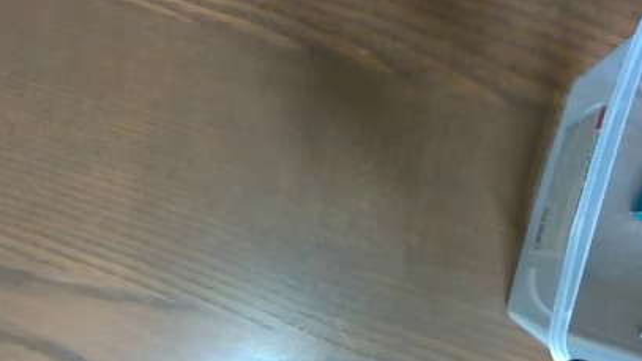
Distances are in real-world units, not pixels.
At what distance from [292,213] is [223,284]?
6.4 cm

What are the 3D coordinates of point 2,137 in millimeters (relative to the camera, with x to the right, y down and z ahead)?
(-216, -29, 340)

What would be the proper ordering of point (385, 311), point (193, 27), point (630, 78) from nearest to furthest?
point (630, 78) < point (385, 311) < point (193, 27)

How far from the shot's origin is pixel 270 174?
13.23 inches

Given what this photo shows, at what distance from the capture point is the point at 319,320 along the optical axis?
0.33 m

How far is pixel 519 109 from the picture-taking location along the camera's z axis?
33.9 cm

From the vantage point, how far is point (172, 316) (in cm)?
32.7

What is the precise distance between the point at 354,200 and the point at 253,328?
0.345 feet

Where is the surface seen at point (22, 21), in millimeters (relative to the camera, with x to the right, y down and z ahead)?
(-205, -109, 349)

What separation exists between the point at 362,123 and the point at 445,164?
0.198ft

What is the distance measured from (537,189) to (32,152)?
1.096ft

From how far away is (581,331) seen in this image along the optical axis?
0.32 metres

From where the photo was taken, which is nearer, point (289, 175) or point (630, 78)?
point (630, 78)

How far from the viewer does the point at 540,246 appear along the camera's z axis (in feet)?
0.95

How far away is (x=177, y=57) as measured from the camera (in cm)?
34.5

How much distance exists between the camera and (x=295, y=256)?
330 millimetres

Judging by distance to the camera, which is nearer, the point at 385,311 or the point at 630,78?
the point at 630,78

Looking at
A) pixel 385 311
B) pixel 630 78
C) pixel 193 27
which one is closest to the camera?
pixel 630 78

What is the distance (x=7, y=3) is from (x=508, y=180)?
0.36m

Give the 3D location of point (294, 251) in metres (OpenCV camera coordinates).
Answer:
(-0.018, 0.046, 0.331)

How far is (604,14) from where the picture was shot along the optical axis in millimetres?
344

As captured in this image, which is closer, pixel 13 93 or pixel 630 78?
pixel 630 78

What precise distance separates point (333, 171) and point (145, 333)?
0.16 meters
